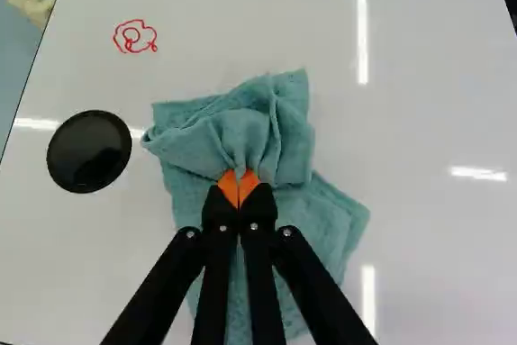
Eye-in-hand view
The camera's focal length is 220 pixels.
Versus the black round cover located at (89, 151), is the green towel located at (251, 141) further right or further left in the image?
right

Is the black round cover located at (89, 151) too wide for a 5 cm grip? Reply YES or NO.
YES

